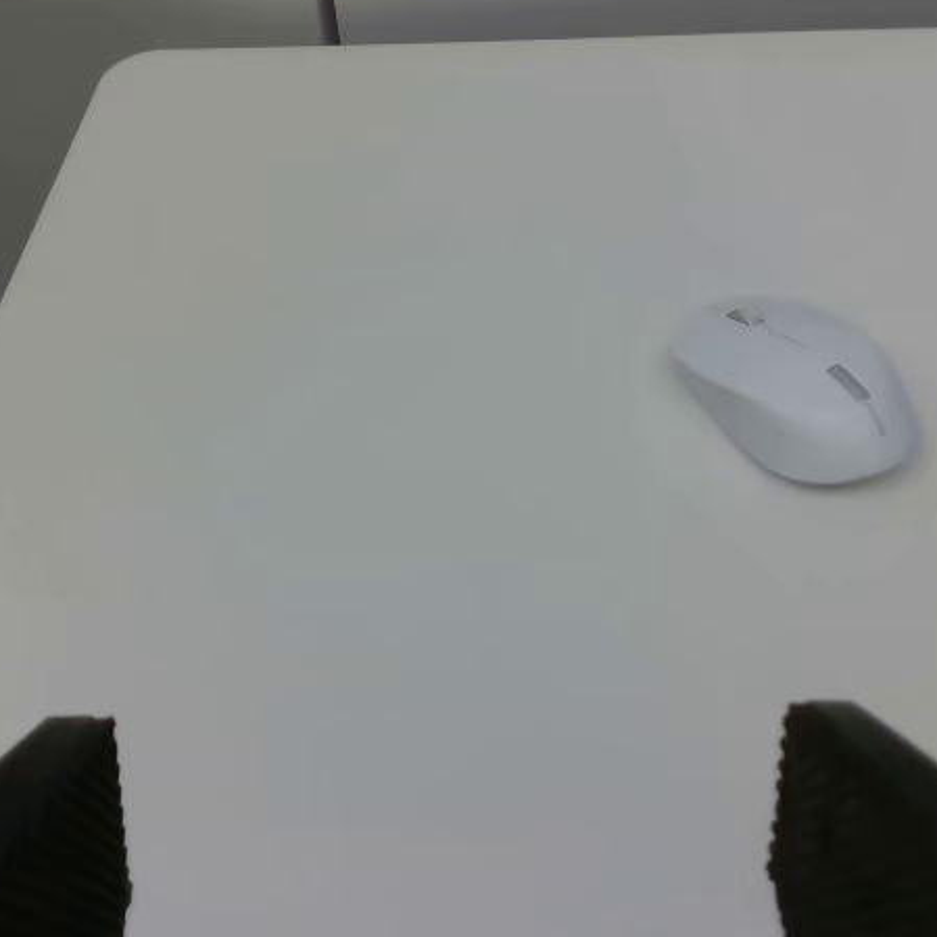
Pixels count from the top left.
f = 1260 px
required jaw opening for the smooth white plastic mouse: 6 centimeters
the smooth white plastic mouse camera distance: 45 centimeters
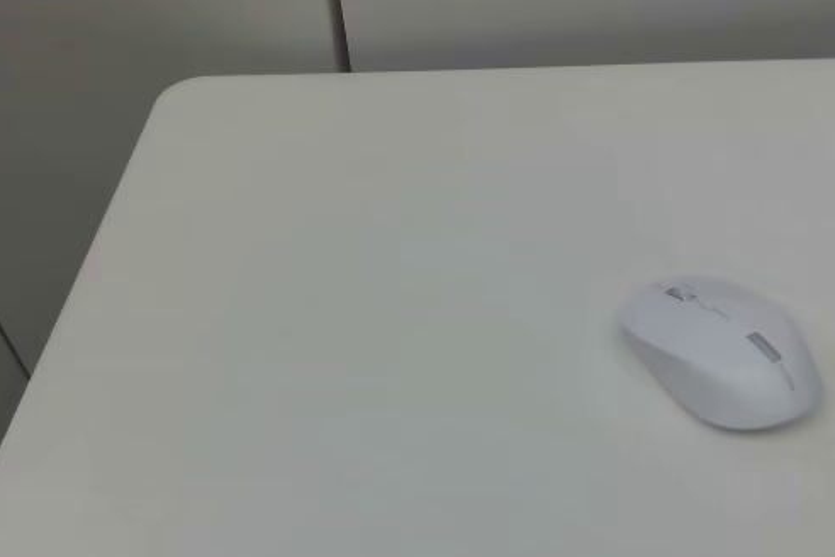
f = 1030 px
the smooth white plastic mouse camera distance: 45 centimeters
